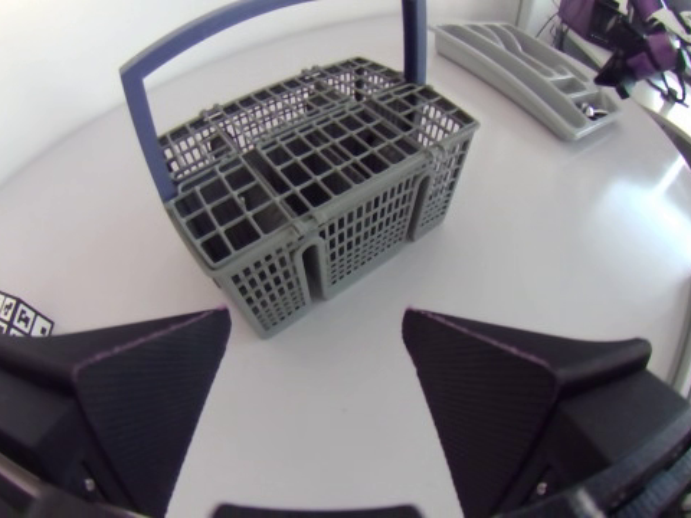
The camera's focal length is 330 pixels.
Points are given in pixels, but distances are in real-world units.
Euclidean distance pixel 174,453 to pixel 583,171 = 52.0 cm.
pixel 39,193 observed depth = 35.2 cm.
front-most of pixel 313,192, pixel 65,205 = Pixel 313,192.
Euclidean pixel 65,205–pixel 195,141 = 31.6 cm.
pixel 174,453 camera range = 6.4 cm.
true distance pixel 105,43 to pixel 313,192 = 55.6 cm.
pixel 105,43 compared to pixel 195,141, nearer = Pixel 195,141.
